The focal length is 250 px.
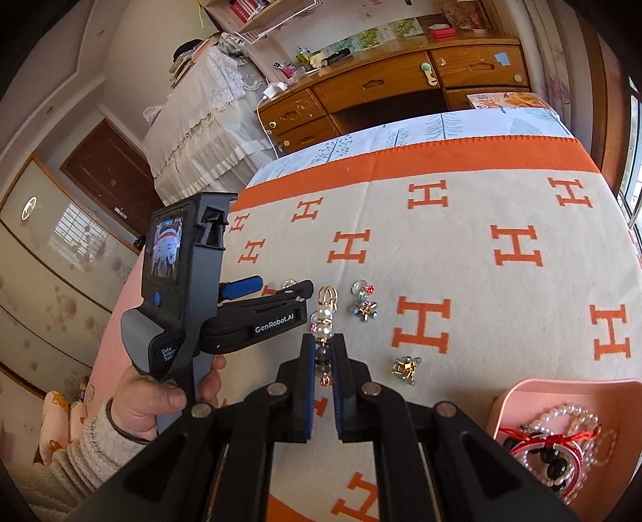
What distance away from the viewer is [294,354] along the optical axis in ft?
0.753

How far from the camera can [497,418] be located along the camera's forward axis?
0.087 meters

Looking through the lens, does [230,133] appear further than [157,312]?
Yes

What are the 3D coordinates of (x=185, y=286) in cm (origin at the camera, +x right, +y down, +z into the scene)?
(-7.9, 0.5, 12.7)

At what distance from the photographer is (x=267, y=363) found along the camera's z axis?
0.240m

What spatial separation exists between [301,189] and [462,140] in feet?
0.876

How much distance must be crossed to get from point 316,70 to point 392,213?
3.910ft

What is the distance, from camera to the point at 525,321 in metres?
0.133

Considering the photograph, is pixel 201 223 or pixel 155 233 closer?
pixel 201 223

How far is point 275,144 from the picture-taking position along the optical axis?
1.149 metres

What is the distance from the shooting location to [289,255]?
0.313 m

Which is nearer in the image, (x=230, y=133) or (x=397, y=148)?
(x=397, y=148)

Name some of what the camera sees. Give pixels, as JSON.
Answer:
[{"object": "pink tray", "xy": [518, 396]}]

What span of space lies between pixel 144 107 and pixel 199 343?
247.3cm

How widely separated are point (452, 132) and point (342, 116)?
80.2 centimetres

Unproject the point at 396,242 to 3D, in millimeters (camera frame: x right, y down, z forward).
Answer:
(74, -34, 235)

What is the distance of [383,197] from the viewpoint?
0.279m

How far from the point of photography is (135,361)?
0.112 meters
